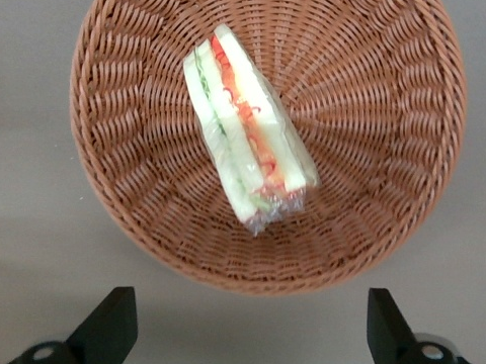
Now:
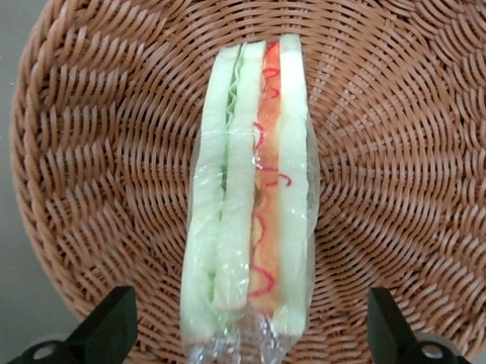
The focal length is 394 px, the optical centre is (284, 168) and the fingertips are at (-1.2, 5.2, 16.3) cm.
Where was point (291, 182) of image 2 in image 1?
[260, 109]
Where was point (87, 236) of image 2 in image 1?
[168, 225]
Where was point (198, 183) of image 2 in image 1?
[208, 139]
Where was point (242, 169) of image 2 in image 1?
[229, 117]
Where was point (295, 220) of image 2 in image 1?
[271, 126]
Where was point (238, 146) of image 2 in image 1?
[220, 106]
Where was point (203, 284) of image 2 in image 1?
[237, 186]
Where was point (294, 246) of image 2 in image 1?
[278, 141]
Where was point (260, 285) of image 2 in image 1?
[268, 170]
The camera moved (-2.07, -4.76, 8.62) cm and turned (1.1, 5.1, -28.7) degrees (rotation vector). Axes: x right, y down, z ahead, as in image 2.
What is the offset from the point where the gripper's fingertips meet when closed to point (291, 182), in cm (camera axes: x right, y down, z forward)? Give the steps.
In image 1: (260, 109)
Lens distortion: small
With the camera's turn undone = (260, 109) rotated by (-1.1, -5.1, 28.7) degrees = (256, 103)
Shift in y = 103 - 182 = -79 px
Pixels from centre = 103 - 168 = -65 px
Depth = (focal length · move down - pixels from centre · move ahead) / shift = (394 · (-4.76) - (-65) · 8.62) / (-79) = (-1875.44 - (-560.3)) / (-79) = -1315.14 / (-79) = 16.6 cm
Right of the camera = (x - centre x) · depth / focal length = (291 - 284) · 16.6 / 394 = 0.3 cm
Down from the camera = (y - centre y) · depth / focal length = (182 - 168) · 16.6 / 394 = 0.6 cm
Offset = (right, down, depth) - fingertips = (0.3, 0.6, 16.6) - (-1.2, 5.2, 16.3) = (1.5, -4.6, 0.3) cm
Between the fingers? no
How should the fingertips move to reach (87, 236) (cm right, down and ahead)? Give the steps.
In image 1: (168, 225)
Lens distortion: small
With the camera's turn undone = (168, 225) rotated by (-1.1, -5.1, 28.7) degrees = (114, 161)
Shift in y = 161 - 236 = -75 px
Pixels from centre = 161 - 168 = -7 px
Depth = (focal length · move down - pixels from centre · move ahead) / shift = (394 · (-4.76) - (-7) · 8.62) / (-75) = (-1875.44 - (-60.34)) / (-75) = -1815.1 / (-75) = 24.2 cm
Right of the camera = (x - centre x) · depth / focal length = (87 - 284) · 24.2 / 394 = -12.1 cm
Down from the camera = (y - centre y) · depth / focal length = (236 - 168) · 24.2 / 394 = 4.2 cm
Offset = (right, down, depth) - fingertips = (-12.1, 4.2, 24.2) - (-1.2, 5.2, 16.3) = (-10.9, -1.0, 7.9) cm
Between the fingers? no
